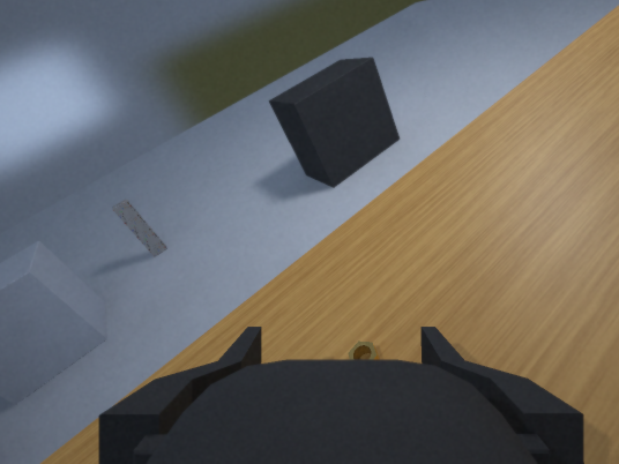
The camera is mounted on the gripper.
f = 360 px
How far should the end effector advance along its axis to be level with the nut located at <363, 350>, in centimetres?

The nut located at <363, 350> is 3.1 centimetres ahead.

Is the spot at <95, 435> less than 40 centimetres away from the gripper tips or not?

Yes.

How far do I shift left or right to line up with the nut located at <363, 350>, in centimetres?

Maybe 1.1 centimetres right.

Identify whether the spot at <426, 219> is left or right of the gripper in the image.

Right, as far as I can tell.

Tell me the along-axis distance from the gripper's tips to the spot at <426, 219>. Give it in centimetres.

Roughly 9.6 centimetres.

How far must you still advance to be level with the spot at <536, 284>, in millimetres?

About 29 millimetres along the axis.

